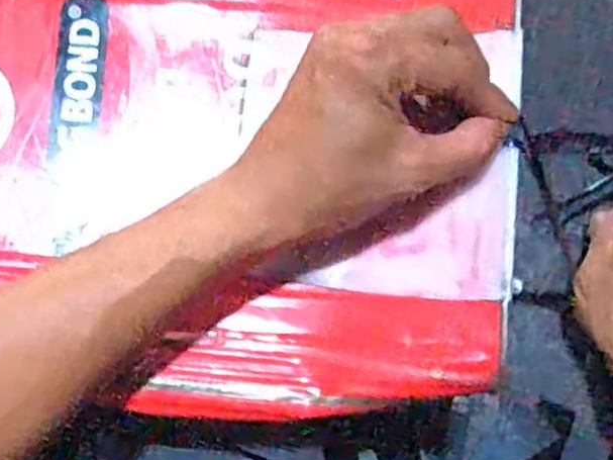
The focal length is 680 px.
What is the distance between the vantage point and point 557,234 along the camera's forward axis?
572 millimetres

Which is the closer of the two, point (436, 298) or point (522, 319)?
point (436, 298)

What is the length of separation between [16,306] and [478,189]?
221mm

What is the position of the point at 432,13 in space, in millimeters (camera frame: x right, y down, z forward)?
(53, -93, 319)

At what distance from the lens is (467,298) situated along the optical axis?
33.1 centimetres

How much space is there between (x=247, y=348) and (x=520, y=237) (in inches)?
12.20

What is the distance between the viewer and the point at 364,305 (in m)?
0.345

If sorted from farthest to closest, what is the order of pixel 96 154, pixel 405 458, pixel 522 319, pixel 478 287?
pixel 522 319 → pixel 405 458 → pixel 96 154 → pixel 478 287

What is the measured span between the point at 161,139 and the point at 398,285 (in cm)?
14.7

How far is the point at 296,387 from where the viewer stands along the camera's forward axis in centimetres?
34.0

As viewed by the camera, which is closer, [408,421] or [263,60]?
[263,60]

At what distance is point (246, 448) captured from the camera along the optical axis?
0.446m

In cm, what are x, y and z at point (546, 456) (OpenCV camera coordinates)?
(17.4, 16.7, 51.1)

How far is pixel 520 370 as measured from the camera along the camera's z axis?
0.544 m

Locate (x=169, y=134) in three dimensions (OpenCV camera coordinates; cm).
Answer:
(-7.5, -5.0, 36.9)

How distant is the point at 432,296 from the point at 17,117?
0.235 metres

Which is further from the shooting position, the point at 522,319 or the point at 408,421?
the point at 522,319

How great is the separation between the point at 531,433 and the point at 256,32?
13.86 inches

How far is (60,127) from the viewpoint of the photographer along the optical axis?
362 millimetres

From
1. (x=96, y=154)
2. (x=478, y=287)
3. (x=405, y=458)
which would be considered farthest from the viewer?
(x=405, y=458)

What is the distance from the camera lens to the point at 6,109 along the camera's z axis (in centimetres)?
35.9

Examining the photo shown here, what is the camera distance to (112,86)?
0.370 m

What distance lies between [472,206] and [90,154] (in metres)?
0.198
